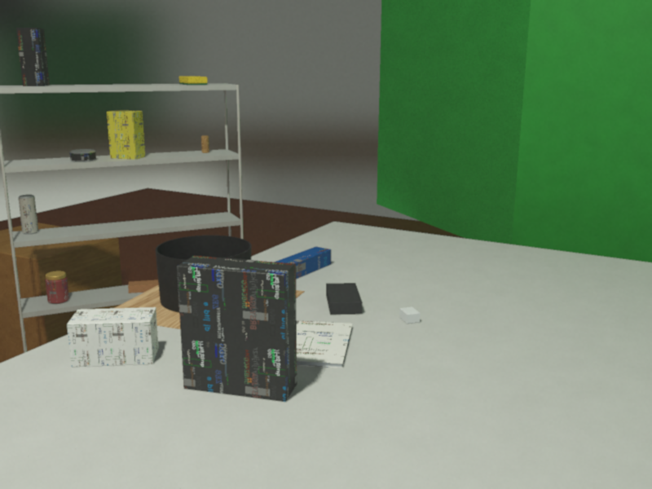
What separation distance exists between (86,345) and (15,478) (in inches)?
12.53

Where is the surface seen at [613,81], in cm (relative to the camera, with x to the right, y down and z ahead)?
(80.8, -46.0, 190.8)

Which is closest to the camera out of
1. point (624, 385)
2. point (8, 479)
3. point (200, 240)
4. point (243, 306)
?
point (8, 479)

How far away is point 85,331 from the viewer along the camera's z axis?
1.121 m

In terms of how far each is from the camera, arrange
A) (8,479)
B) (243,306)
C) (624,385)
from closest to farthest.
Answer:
(8,479) < (243,306) < (624,385)

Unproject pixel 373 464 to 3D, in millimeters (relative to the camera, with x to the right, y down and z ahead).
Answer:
(61, 281, 867)

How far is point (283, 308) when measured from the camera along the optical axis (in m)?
0.984

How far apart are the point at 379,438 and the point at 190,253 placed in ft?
2.460

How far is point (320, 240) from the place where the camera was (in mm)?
1936

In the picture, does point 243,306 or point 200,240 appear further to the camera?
point 200,240

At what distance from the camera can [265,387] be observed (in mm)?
1025

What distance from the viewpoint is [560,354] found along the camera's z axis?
119.2 cm

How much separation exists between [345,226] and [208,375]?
1.110 meters

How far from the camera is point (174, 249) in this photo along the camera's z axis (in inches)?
58.96

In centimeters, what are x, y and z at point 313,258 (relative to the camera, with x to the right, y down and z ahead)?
(-3.1, 3.4, 164.0)

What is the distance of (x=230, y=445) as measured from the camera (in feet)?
2.979

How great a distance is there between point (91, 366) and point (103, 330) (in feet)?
0.225

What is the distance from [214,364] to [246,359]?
54 mm

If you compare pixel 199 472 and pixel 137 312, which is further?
pixel 137 312

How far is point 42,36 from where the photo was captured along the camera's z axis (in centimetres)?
225.7

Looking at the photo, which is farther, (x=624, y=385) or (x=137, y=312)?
(x=137, y=312)

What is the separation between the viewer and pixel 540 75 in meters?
1.997
